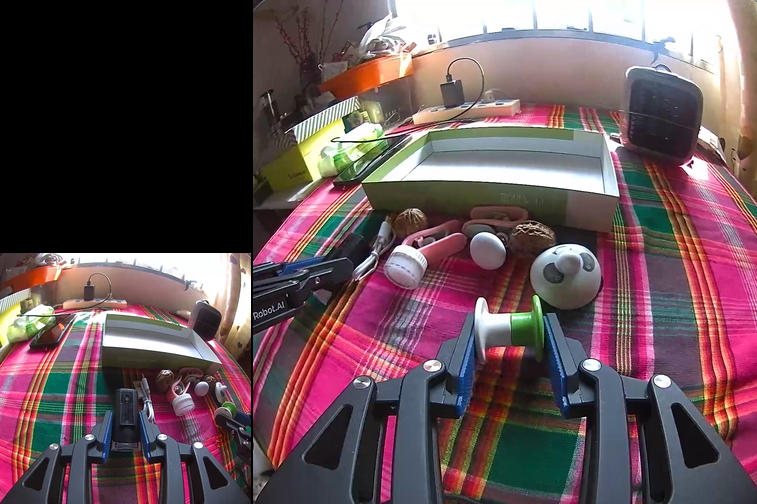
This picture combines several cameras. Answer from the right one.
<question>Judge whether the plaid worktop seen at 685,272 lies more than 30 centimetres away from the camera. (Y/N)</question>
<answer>N</answer>
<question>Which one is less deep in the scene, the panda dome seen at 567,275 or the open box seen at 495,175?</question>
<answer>panda dome</answer>
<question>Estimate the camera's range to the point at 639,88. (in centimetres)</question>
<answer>21.4</answer>
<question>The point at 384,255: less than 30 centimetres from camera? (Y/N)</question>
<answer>Y</answer>
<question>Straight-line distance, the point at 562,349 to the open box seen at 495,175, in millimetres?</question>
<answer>208</answer>
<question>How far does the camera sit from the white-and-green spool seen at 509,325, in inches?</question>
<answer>4.1</answer>
